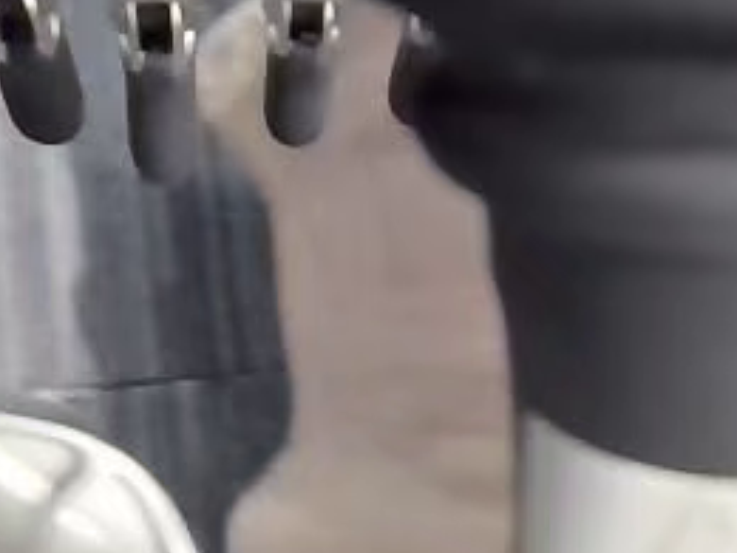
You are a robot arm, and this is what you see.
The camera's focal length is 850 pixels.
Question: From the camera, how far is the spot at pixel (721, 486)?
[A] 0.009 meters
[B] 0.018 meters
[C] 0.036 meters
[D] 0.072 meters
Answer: D

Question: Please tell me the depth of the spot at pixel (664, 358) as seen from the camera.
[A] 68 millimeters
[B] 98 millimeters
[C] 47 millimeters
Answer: A

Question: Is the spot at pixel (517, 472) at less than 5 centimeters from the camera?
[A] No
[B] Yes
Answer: A

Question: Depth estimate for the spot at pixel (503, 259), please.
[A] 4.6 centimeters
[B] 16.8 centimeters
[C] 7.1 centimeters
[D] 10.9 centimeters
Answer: C

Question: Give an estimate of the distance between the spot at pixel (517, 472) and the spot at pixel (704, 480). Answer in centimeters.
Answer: 1.7 centimeters.

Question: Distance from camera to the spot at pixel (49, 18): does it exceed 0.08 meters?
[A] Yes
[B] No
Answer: A

